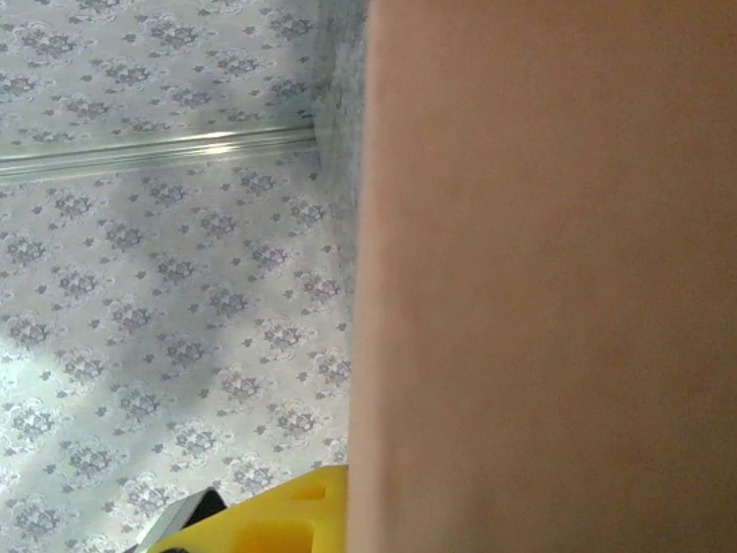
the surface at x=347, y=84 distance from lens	504 millimetres.
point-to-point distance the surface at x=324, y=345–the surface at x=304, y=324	39 millimetres.
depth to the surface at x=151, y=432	652 millimetres.
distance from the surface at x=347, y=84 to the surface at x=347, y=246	203 millimetres.
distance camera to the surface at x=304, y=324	723 millimetres.
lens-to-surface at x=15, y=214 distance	707 millimetres.
